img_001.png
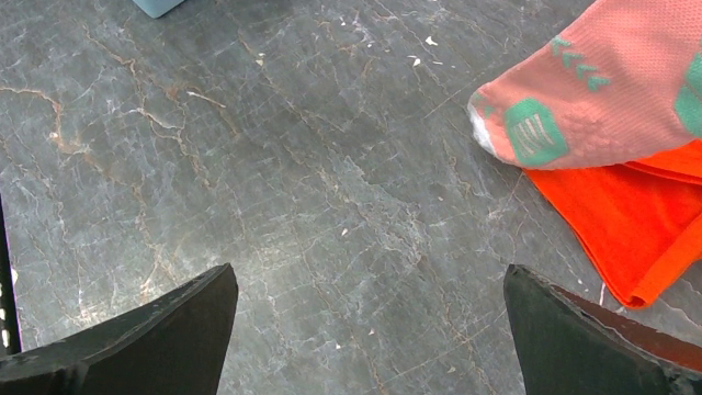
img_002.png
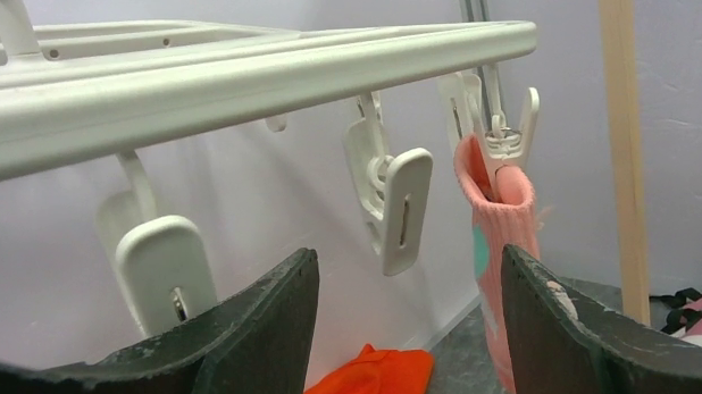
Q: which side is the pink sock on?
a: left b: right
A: b: right
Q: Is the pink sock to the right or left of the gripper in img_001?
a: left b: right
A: b: right
